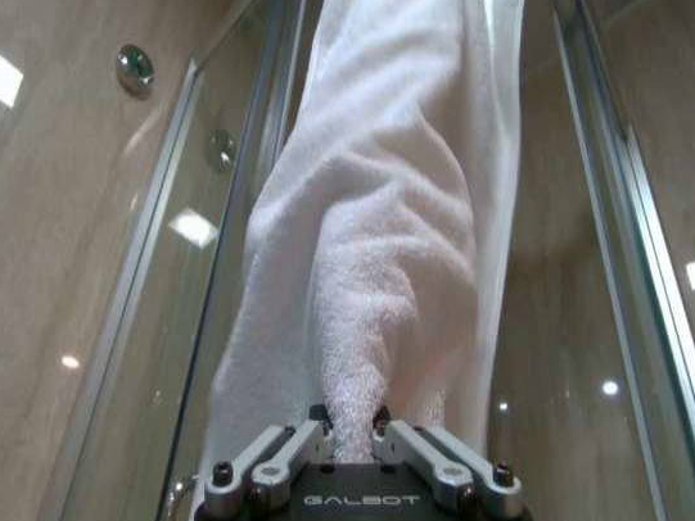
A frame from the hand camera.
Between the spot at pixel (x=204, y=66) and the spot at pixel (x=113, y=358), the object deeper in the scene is the spot at pixel (x=204, y=66).
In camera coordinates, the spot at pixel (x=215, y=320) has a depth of 22.3in.
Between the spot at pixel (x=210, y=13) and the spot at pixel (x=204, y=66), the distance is 9.8in.
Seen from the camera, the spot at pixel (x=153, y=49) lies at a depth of 44.4in.
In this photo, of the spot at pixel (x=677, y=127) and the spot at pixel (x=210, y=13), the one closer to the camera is the spot at pixel (x=677, y=127).
